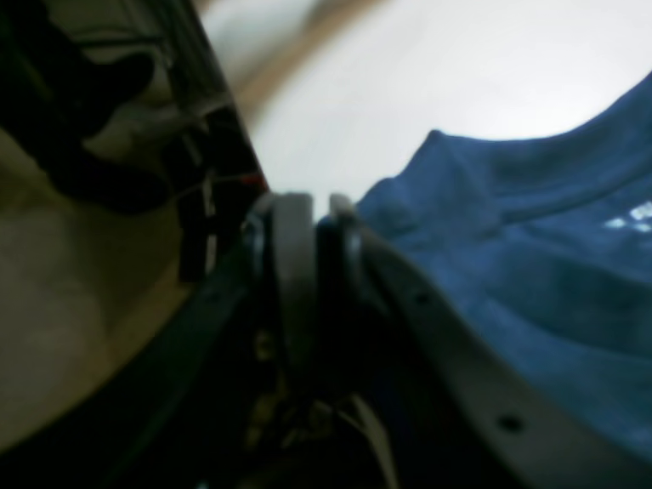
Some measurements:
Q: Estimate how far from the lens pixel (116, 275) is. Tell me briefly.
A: Maybe 105.8 cm.
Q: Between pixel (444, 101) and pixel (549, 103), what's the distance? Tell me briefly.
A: About 4.6 cm, straight-line.
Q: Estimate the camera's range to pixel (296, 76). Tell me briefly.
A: It's 23.8 cm away.
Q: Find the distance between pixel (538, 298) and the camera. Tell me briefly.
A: I'd estimate 17.1 cm.
